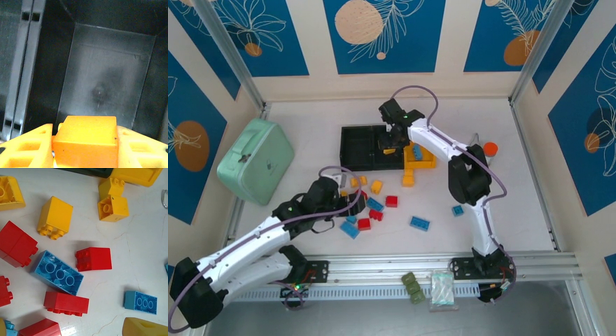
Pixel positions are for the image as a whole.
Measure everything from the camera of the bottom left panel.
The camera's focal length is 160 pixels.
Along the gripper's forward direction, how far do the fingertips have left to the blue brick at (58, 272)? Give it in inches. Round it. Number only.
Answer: 5
